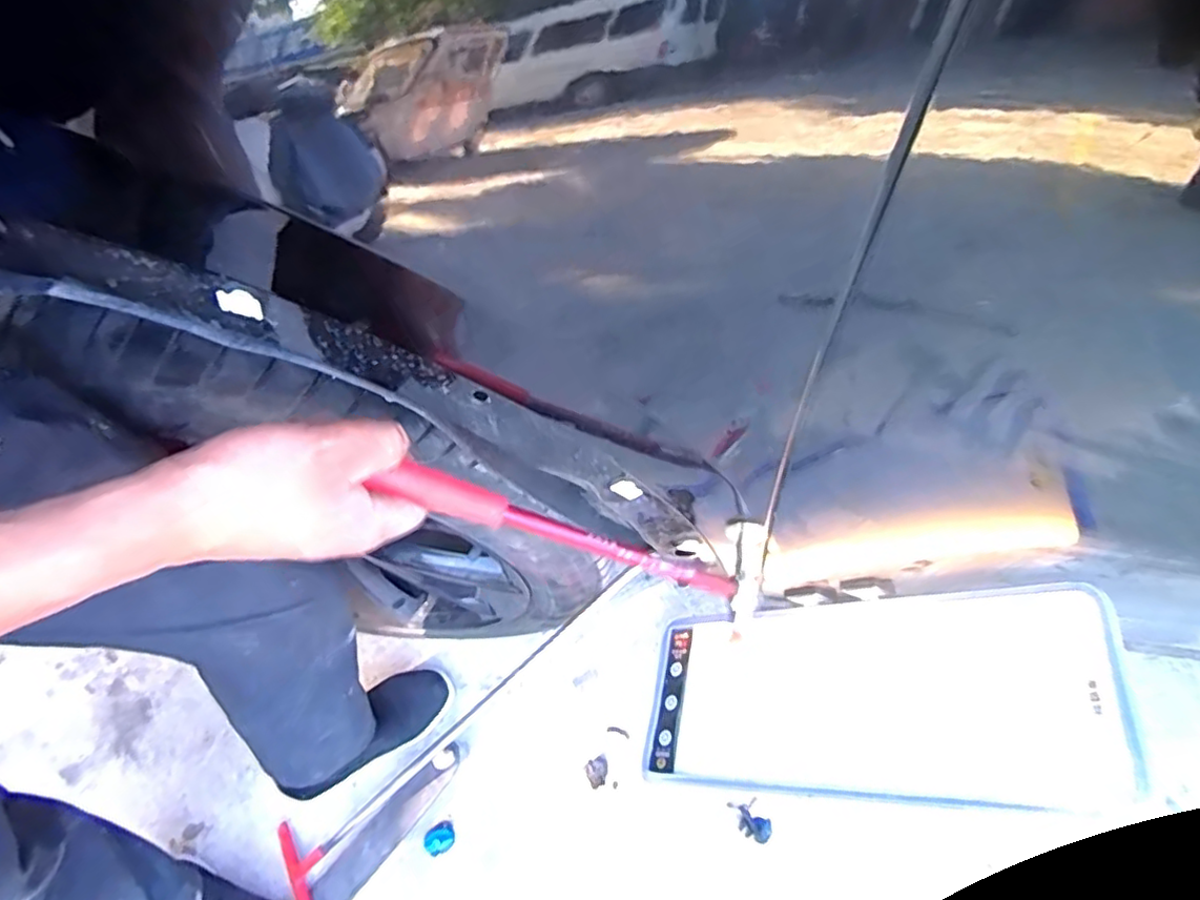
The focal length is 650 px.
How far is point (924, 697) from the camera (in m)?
0.566
